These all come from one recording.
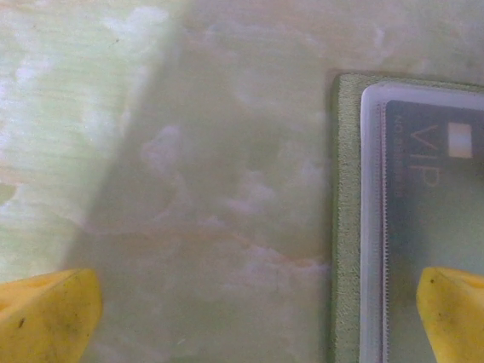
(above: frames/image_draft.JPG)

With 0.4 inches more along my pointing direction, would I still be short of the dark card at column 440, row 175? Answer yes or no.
yes
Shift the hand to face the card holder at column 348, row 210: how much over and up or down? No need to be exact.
1 inch right, 0 inches up
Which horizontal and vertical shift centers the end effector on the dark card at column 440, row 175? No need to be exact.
2 inches right, 1 inch up
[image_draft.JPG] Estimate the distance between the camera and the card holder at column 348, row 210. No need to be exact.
4 inches
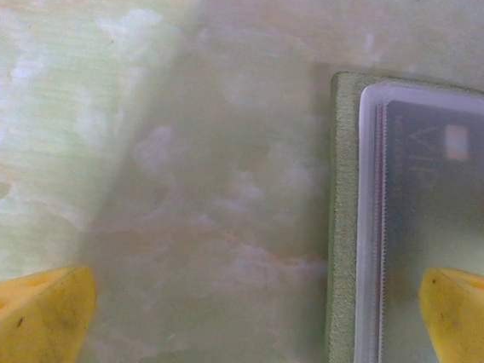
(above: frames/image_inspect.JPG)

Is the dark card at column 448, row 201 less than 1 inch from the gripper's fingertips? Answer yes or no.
no
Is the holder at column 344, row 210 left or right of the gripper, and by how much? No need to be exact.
1 inch right
